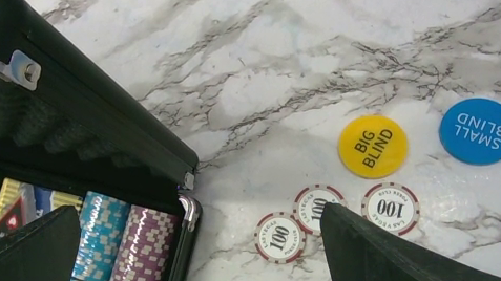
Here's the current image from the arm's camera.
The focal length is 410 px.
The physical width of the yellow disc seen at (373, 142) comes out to 2.0in.
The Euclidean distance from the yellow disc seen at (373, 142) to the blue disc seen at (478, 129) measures 2.9in.
